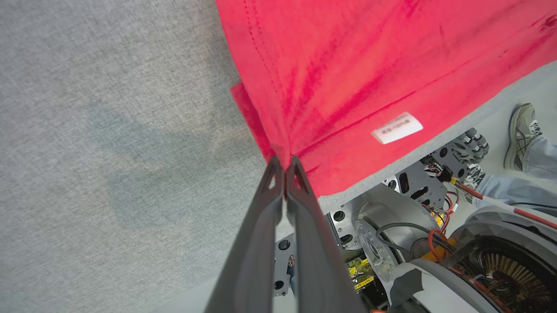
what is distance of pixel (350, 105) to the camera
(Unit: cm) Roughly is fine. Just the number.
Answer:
15
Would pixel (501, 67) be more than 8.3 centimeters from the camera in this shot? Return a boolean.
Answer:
True
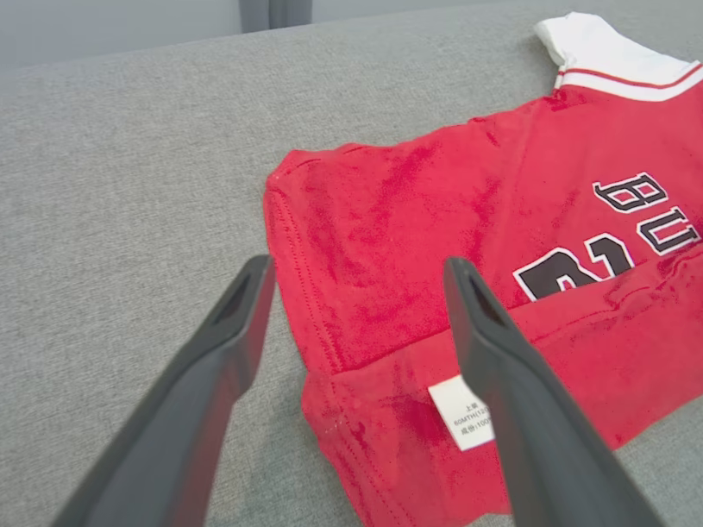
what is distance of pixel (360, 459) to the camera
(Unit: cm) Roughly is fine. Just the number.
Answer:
20
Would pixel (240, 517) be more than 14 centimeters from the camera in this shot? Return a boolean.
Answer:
True
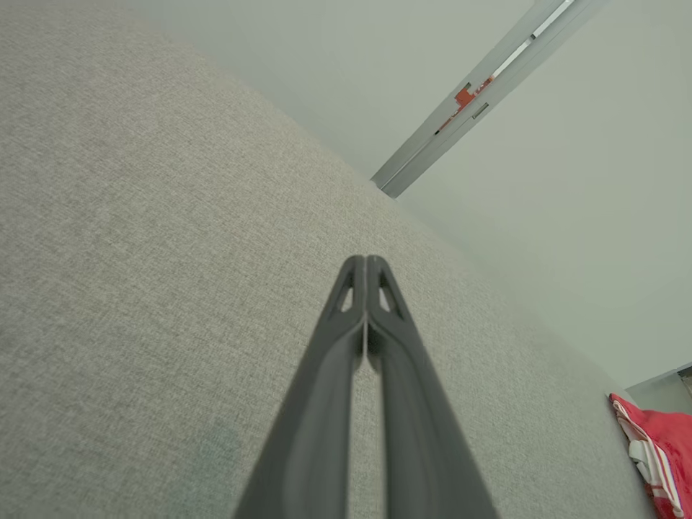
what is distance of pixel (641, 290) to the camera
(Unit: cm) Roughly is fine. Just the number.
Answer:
81
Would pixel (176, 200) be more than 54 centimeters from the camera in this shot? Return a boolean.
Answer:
False
